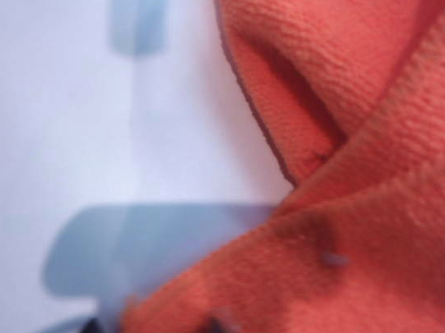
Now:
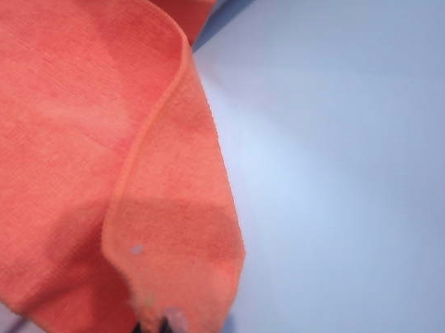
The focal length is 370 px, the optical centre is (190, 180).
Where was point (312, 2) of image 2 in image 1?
out of view
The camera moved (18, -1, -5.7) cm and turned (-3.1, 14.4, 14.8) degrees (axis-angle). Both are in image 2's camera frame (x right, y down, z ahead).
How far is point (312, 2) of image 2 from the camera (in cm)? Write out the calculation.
Same point in image 1: out of view, so can't triangulate
Depth ≈ 26.5 cm
